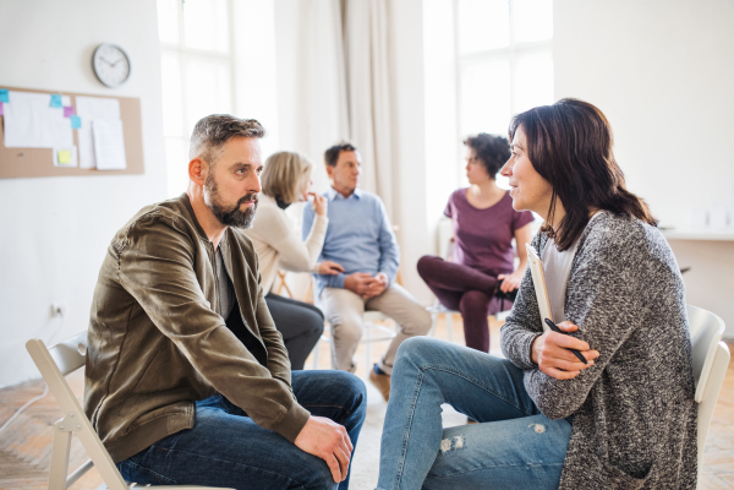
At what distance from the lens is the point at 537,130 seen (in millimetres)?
1254

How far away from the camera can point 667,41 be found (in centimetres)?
362

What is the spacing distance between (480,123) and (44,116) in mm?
3330

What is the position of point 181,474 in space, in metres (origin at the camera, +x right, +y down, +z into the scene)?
(-0.37, 0.46, 1.14)

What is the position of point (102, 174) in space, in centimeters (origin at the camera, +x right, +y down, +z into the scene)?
(-164, -43, 348)

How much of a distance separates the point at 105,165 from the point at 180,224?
254 centimetres

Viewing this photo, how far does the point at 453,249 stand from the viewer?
3188 mm

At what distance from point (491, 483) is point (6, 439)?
2243 millimetres

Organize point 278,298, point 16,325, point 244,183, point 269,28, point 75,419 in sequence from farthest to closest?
point 269,28, point 16,325, point 278,298, point 244,183, point 75,419

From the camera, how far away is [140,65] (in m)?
3.62

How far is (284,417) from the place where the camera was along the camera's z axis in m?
1.12

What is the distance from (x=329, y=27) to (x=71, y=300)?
287 centimetres

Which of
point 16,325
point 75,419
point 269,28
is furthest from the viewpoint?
point 269,28

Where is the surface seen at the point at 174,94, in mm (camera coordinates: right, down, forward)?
(-1544, -1201, 4508)

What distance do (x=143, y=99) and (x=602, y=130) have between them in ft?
10.5

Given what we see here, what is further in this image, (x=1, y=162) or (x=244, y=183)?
(x=1, y=162)

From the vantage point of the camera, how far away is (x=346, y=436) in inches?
46.7

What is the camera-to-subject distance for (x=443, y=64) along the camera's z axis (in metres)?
4.80

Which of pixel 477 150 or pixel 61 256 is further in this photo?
pixel 61 256

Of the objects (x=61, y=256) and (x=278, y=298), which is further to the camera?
(x=61, y=256)

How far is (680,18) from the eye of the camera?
3.56 meters

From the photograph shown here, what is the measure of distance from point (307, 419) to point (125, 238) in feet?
1.81

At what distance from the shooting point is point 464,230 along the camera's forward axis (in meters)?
2.93
